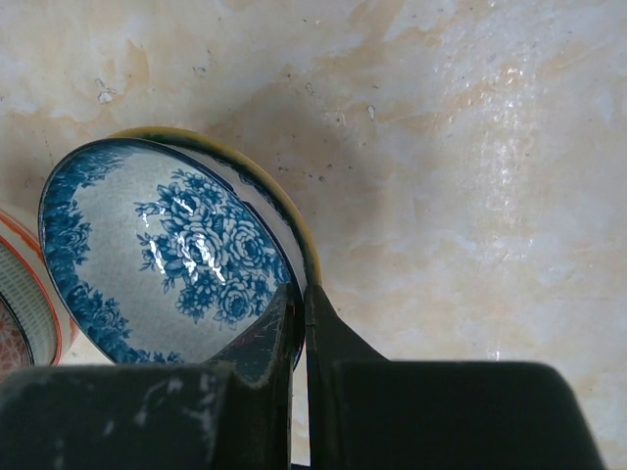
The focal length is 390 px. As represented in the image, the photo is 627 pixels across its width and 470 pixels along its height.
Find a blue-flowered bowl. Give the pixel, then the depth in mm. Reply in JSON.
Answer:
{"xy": [167, 255], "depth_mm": 182}

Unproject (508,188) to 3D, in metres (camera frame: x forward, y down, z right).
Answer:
(0.171, -0.022, 0.088)

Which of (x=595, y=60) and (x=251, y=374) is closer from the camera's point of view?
(x=251, y=374)

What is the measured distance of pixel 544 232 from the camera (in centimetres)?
17.6

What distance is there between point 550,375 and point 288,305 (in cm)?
9.1

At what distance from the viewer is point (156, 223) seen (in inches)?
6.89

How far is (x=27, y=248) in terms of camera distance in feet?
0.597

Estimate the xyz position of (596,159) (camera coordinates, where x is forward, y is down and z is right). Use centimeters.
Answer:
(15.9, -3.3, 11.8)

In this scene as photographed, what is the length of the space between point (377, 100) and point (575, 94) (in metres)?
0.078

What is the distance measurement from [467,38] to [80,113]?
0.643 ft

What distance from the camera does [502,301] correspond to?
194mm

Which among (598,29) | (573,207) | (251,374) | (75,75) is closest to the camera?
(251,374)

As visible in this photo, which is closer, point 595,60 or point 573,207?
point 595,60

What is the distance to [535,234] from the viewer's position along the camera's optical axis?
0.177 meters

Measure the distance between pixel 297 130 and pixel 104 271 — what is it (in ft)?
0.365

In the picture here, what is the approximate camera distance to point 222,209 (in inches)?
6.56

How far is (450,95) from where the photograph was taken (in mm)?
162

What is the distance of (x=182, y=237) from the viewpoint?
0.584 ft
